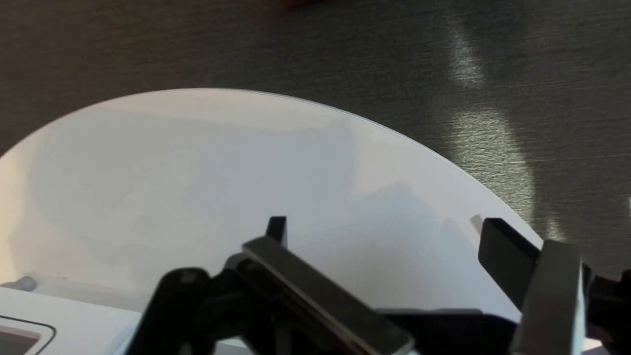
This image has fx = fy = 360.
Input: Depth comparison between point (431, 143) and the round table at (222, 173): which is farther? Reply in plain English.
Output: Point (431, 143), by depth.
Input: Tell me how far into the scene point (414, 297) sits, measured from the camera. A rough figure will do. Reply in plain English.
Output: That's 0.43 m.
Input: Point (78, 98) vs point (339, 32), which is nearer the lens? Reply in plain English.
Output: That would be point (339, 32).
Input: Check the photo: how much farther is point (156, 68) than point (164, 230)? A rough figure will do. Reply in plain English.
Output: It's 0.71 m farther away.
Input: i need the depth for point (556, 153)
A rough figure will do. Reply in plain English.
Output: Close to 1.03 m.
Input: Let me check the distance from the round table at (222, 173) to point (156, 68). A rough figure will do. Reply in plain English.
Output: Straight line: 0.92 m.
